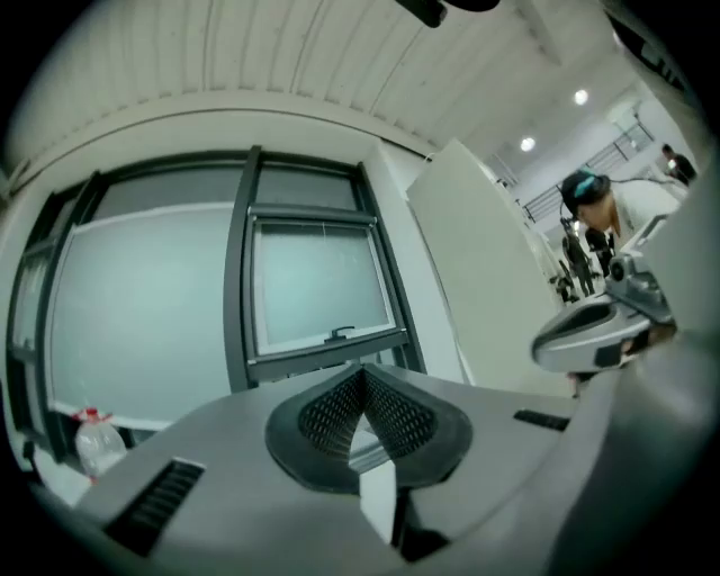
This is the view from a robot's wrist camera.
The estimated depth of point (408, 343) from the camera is 95 cm.
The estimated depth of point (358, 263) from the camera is 110 cm.
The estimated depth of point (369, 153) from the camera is 128 cm.
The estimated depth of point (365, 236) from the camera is 121 cm.
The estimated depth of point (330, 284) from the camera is 97 cm.
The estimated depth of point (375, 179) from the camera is 123 cm.
